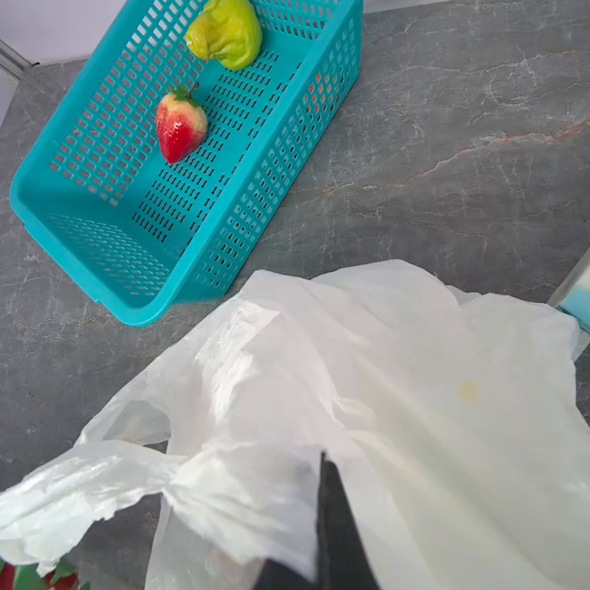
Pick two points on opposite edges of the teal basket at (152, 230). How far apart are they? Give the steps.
True span ≈ 25.2 cm
Opposite edges: (92, 55), (294, 179)
Apparent span = √((294 - 92)² + (179 - 55)²) = 237 px
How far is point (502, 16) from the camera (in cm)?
34.1
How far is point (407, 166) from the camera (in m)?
0.335
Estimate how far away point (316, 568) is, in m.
0.064
